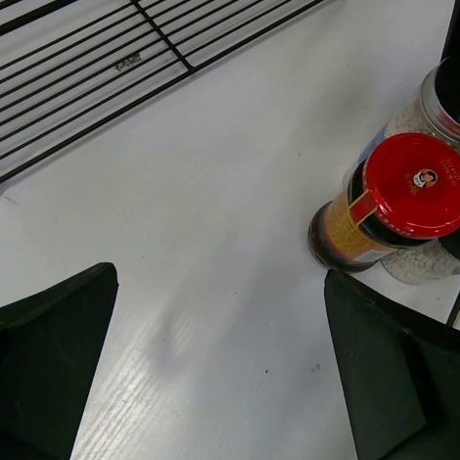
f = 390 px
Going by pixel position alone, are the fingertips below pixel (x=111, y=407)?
No

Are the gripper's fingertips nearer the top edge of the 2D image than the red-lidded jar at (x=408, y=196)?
No

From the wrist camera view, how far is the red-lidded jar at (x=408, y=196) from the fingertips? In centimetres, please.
13.1 cm

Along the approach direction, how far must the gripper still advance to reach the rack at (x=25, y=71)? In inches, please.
10.5 in

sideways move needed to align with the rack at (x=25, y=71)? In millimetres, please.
Left 196 mm

